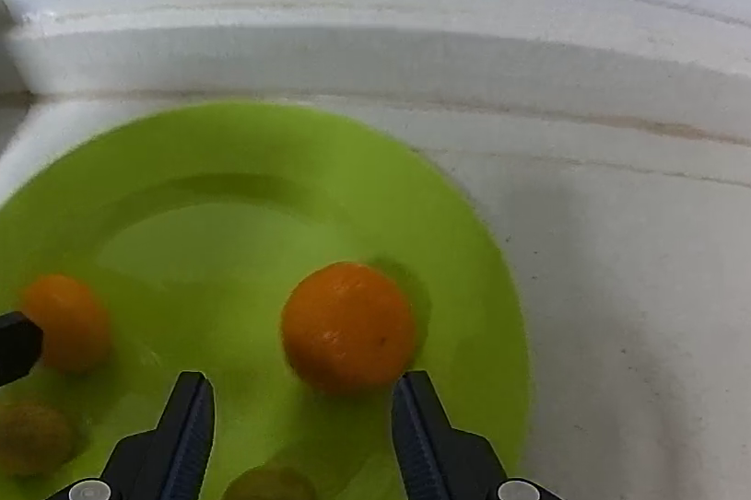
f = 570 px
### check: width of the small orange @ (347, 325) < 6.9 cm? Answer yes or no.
Yes

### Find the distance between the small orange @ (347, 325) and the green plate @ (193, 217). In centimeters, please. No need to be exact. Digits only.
9

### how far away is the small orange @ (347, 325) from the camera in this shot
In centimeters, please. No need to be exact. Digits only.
16

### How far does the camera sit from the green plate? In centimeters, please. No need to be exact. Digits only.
23

